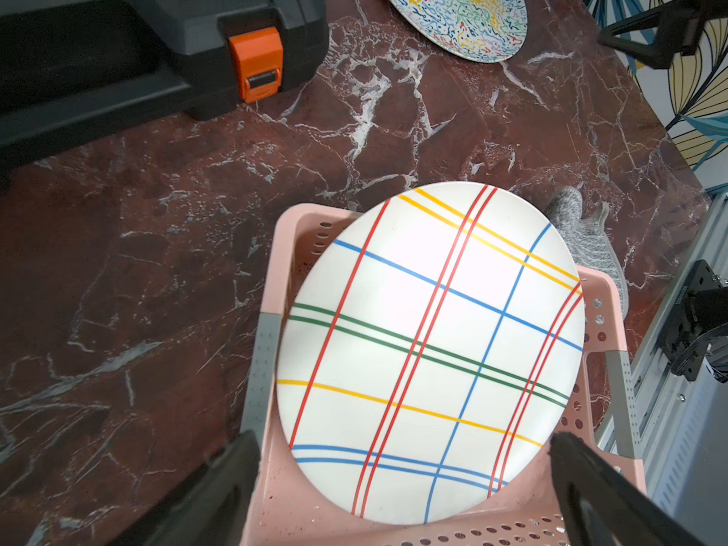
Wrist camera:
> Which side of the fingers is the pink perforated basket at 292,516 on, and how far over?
Left 7.9 centimetres.
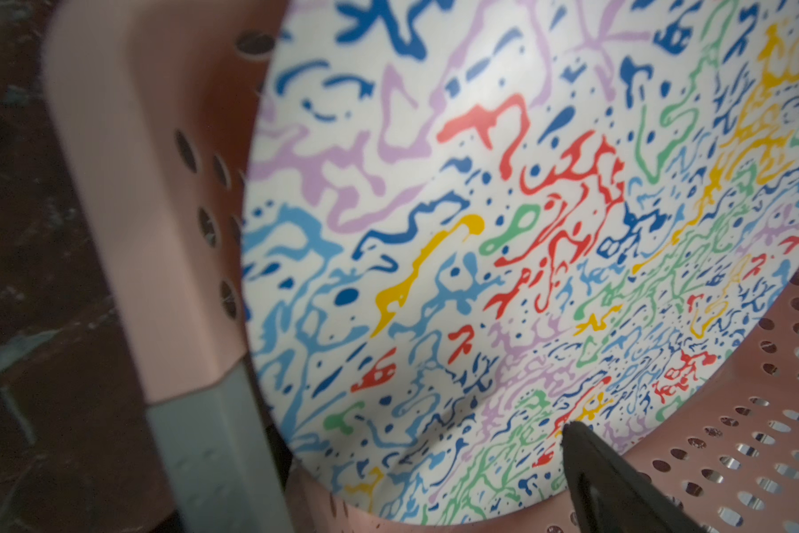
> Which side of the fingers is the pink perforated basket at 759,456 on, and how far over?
Right 17.8 centimetres.
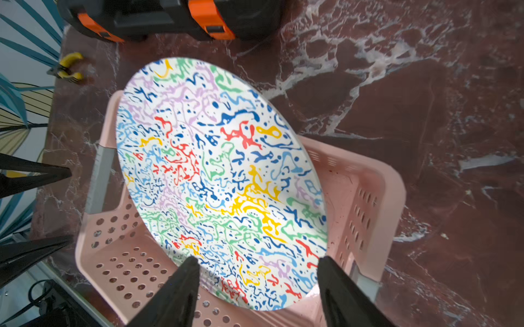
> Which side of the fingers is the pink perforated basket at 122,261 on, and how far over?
Left 17.9 centimetres.
